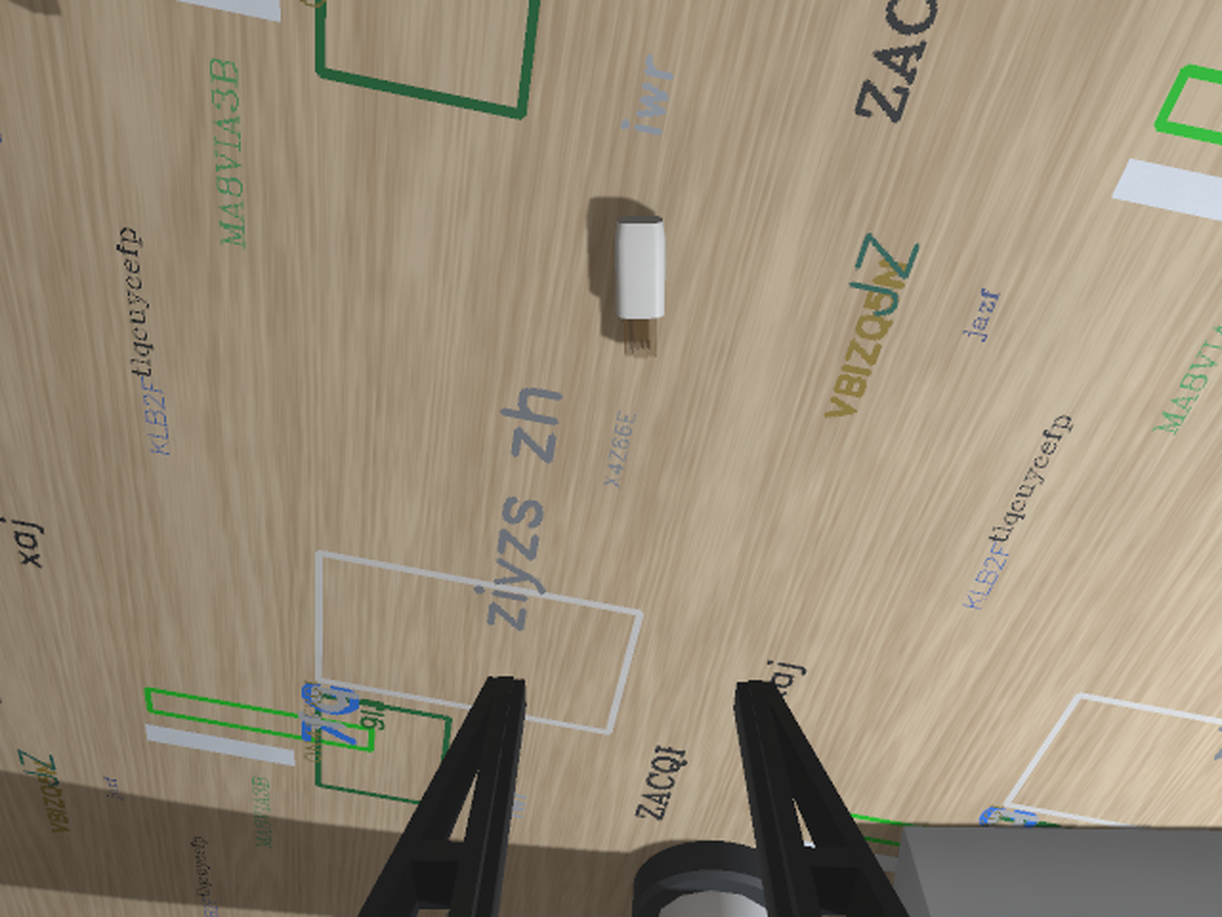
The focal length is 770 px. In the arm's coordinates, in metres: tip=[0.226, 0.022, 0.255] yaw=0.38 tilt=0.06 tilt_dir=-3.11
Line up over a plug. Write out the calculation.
Plug: pixel (640, 281)
Going straight down, the gripper lands at: (649, 327)
Error right in the picture ≈ -0.004 m
Error up in the picture ≈ 0.018 m
Picture right, in the arm's axes = (cos(yaw), sin(yaw)) = (cos(0.38), sin(0.38)) = (0.929, 0.371)
Picture up, in the arm's axes = (-sin(yaw), cos(yaw)) = (-0.371, 0.929)
Move = error right × picture right + error up × picture up = -0.004 × (0.929, 0.371) + 0.018 × (-0.371, 0.929) = (-0.010, 0.015) m
Target = tip + move = (0.226, 0.022) + (-0.010, 0.015) = (0.216, 0.037) m
Length of the move = √((-0.010)² + 0.015²) = 0.018 m
Lined up before the move (within 0.02 m)? 0.018 < 0.02, so yes
